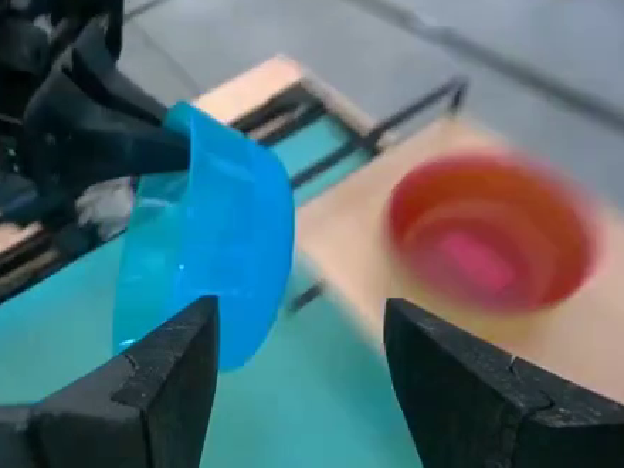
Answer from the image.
the spot at column 444, row 81 vs the spot at column 7, row 160 depth delta ... 179.8 cm
the spot at column 51, row 236 depth estimate ... 53.2 cm
depth offset the spot at column 328, row 3 relative to the spot at column 319, row 446 ... 201.7 cm
